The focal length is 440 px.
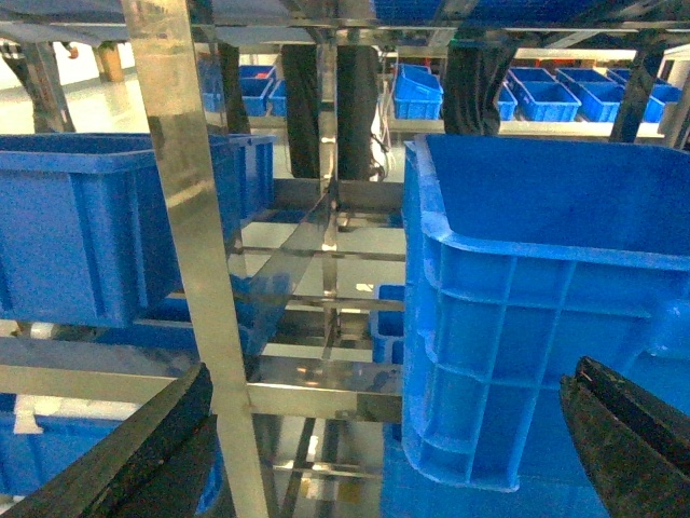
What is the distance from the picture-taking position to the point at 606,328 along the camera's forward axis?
219 mm

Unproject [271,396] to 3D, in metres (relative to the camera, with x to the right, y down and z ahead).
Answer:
(-0.077, 0.113, 0.391)

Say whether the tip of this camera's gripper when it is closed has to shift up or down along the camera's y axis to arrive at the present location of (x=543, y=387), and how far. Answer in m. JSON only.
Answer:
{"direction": "down", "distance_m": 0.041}

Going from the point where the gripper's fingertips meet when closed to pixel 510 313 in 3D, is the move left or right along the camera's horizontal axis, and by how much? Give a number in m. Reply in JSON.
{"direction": "right", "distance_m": 0.070}

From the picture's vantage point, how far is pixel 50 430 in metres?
0.661

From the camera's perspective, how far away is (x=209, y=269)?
32.9 cm

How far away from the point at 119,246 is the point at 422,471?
0.349 meters

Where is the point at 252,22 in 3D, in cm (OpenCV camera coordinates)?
(-17.3, -41.4, 71.9)

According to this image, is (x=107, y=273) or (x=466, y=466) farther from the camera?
(x=107, y=273)

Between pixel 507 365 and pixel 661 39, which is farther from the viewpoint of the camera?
pixel 661 39

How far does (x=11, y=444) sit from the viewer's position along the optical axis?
0.679 m

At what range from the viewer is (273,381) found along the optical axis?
15.28 inches

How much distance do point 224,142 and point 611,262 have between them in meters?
0.254

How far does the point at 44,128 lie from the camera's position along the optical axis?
3.404 feet

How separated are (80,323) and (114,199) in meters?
0.143

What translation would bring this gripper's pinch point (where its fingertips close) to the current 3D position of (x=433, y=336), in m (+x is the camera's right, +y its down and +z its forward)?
(0.036, 0.016, 0.155)

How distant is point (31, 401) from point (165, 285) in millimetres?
366

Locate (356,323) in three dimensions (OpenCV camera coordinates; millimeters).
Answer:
(-1, 159, 1315)

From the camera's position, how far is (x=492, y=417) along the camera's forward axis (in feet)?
0.833

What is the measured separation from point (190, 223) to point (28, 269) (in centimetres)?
24.3

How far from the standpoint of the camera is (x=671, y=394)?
0.234 metres

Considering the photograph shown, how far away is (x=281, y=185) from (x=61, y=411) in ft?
2.146

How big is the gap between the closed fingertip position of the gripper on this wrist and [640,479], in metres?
0.051

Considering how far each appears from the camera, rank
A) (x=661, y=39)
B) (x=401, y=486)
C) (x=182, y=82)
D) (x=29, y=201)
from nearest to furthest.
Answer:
(x=182, y=82) < (x=29, y=201) < (x=401, y=486) < (x=661, y=39)

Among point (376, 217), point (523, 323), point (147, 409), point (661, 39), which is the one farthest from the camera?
point (376, 217)

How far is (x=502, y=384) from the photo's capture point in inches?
9.30

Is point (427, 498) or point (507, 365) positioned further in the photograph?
point (427, 498)
